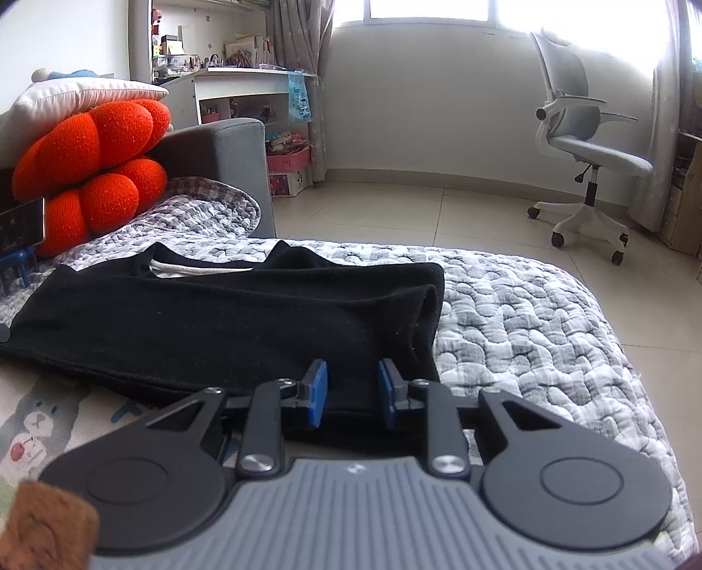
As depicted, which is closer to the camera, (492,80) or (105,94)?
(105,94)

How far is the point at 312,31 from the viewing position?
1511 millimetres

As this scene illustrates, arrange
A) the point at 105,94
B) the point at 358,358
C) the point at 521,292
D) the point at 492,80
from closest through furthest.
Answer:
the point at 358,358
the point at 521,292
the point at 105,94
the point at 492,80

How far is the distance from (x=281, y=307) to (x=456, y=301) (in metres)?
0.122

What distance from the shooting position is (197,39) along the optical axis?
49.61 inches

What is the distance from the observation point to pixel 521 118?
1575 mm

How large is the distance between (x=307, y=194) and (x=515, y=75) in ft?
4.910

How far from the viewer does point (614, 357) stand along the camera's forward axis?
0.561 ft

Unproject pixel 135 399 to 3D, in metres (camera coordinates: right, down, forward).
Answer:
(-0.124, 0.062, 0.149)

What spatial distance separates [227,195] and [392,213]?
1110mm

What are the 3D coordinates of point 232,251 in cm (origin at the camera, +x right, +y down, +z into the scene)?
(-12.7, -4.2, 32.6)

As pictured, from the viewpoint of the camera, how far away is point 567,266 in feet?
3.585

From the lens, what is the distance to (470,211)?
5.215 ft

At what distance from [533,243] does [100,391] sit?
1.496 metres

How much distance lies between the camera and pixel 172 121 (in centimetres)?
101.9

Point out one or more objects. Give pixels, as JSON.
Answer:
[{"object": "white inner neckband", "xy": [183, 270]}]

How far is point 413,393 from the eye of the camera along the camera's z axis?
9.3 cm

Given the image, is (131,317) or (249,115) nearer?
(131,317)
